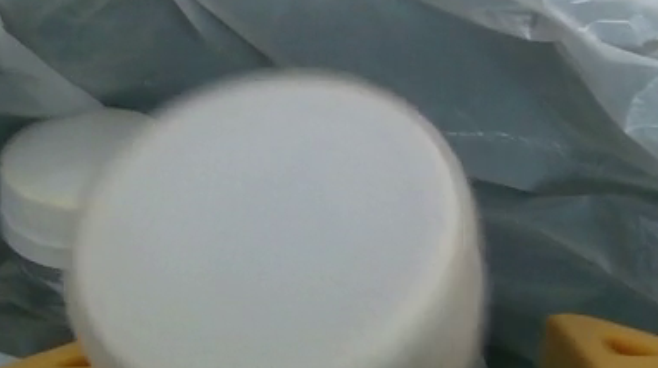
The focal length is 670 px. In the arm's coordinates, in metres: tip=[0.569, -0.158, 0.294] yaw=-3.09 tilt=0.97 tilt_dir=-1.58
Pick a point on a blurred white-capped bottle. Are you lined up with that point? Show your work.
Blurred white-capped bottle: at (276, 265)
Going straight down, the gripper lands at: (351, 348)
Gap right in the image ≈ -0.011 m
Gap up in the image ≈ 0.000 m
Image right, in the arm's axes = (cos(yaw), sin(yaw)) = (cos(-3.09), sin(-3.09)) = (-0.999, -0.052)
Image up, in the arm's axes = (-sin(yaw), cos(yaw)) = (0.052, -0.999)
Move = gap right * image right + gap up * image up = -0.011 * (-0.999, -0.052) + 0.000 * (0.052, -0.999) = (0.011, 0.001) m
Target = tip + move = (0.569, -0.158) + (0.011, 0.001) = (0.580, -0.157) m
Distance to move = sqrt(0.011^2 + 0.001^2) = 0.011 m
Lined up (within 0.02 m)? 0.011 < 0.02, so yes
